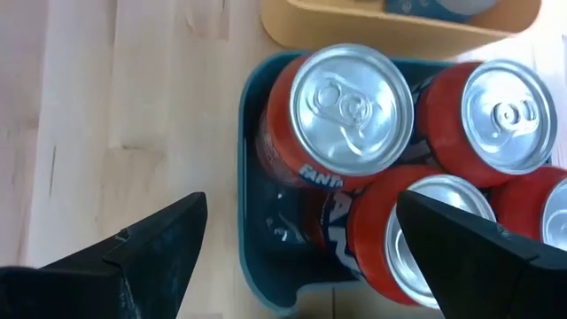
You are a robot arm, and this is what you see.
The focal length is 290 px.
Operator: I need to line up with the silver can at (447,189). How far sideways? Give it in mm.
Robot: Measured left/right from the fingertips, the silver can at (447,189) sits 60 millimetres to the right.
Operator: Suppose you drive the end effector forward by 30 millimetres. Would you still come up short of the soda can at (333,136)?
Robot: Nope.
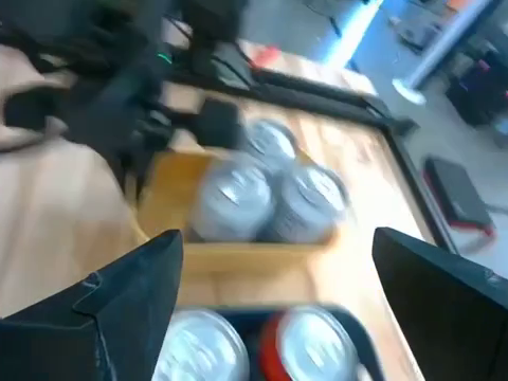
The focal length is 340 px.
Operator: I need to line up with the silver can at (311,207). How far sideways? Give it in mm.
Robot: Measured left/right from the fingertips, the silver can at (311,207) sits 38 millimetres to the right.
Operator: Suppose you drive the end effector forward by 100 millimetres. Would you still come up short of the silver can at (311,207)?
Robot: Yep.
